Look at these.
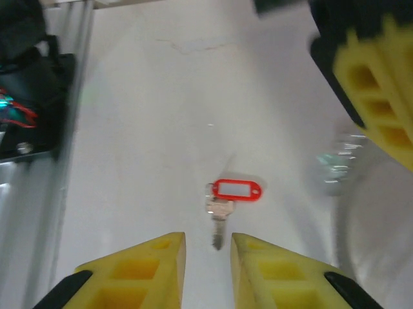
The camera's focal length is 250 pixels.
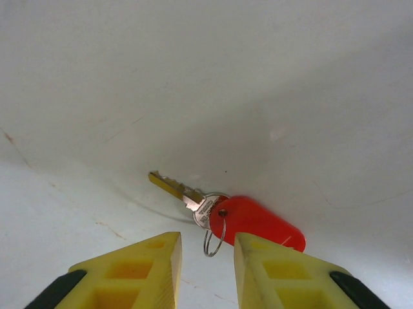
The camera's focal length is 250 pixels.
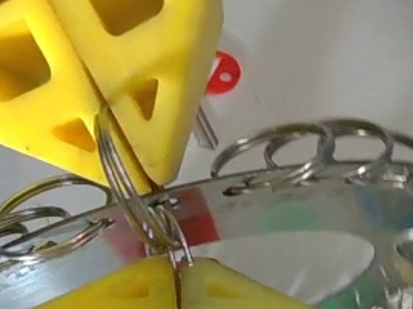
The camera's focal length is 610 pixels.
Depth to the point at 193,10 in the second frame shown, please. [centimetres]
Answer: Approx. 7.6 centimeters
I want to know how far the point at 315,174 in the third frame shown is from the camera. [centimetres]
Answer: Approx. 11.5 centimeters
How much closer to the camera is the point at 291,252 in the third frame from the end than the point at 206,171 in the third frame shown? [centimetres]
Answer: 18.4 centimeters
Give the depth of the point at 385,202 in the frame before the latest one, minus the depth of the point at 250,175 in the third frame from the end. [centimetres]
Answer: -15.4 centimeters
